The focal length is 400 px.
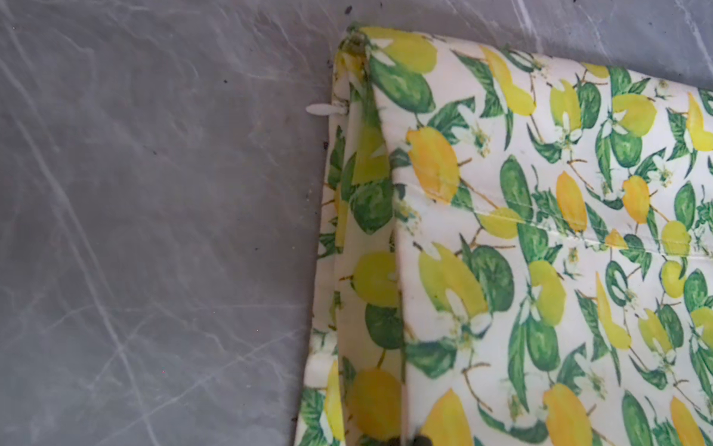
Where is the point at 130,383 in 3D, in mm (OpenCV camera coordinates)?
(-76, 52, 149)

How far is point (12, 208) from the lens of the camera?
14.6cm

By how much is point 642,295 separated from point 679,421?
0.054 m

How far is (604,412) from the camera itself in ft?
0.448

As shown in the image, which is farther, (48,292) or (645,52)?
(645,52)

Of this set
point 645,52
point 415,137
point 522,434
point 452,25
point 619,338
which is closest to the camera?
point 522,434

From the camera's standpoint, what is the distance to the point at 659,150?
18.4cm

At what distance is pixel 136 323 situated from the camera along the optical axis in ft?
0.493

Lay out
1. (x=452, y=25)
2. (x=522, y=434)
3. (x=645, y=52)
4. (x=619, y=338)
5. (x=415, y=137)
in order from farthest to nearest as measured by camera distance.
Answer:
1. (x=645, y=52)
2. (x=452, y=25)
3. (x=619, y=338)
4. (x=415, y=137)
5. (x=522, y=434)

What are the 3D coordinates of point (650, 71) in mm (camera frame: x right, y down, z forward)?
(168, -81, 208)

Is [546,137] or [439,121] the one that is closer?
[439,121]

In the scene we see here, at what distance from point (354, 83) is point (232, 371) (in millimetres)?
111

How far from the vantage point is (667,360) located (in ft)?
0.564

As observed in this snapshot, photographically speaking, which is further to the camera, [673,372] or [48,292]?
[673,372]

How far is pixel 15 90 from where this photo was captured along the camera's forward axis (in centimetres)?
14.8

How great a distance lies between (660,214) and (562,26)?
105 millimetres

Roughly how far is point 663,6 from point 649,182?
10.7cm

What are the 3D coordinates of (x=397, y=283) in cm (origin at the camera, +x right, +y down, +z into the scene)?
(1.2, 1.6, 11.0)

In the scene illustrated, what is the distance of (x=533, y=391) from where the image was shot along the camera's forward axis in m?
0.122

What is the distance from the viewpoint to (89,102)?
15.2 cm

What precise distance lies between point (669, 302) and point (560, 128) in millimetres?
104

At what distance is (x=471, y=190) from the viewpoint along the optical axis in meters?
0.142

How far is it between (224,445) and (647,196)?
8.59 inches
